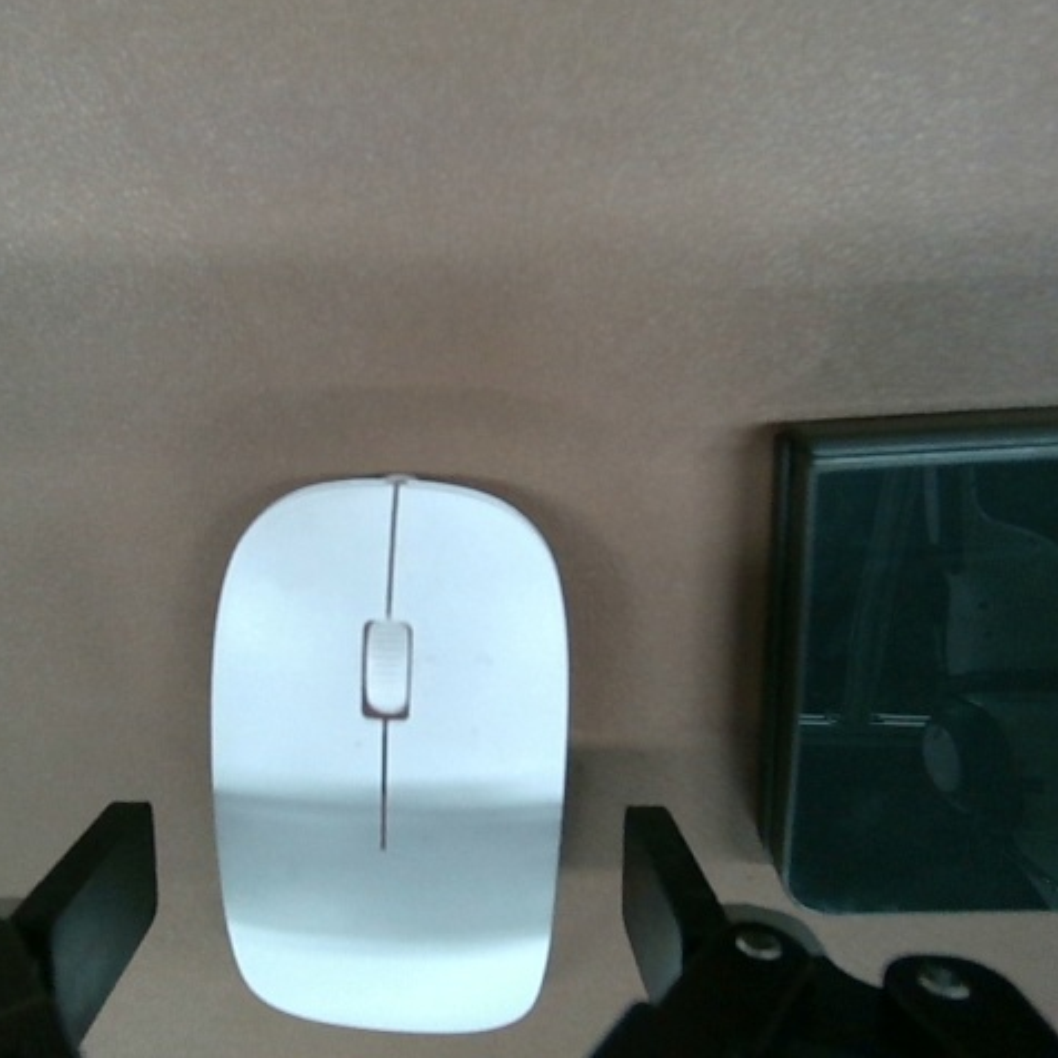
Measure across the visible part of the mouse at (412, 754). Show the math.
True size ≈ 5.5 cm
Edge pixels: (212, 754), (565, 754)
Size in pixels = 565 - 212 = 353 px
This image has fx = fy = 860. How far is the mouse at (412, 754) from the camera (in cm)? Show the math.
Depth = focal length · true size / size in pixels = 860 · 5.5 / 353 = 13.4 cm
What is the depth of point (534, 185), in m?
0.126
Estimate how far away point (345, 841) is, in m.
0.137
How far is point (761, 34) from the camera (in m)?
0.118
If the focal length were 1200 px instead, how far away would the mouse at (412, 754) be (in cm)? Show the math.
Depth = focal length · true size / size in pixels = 1200 · 5.5 / 353 = 18.7 cm
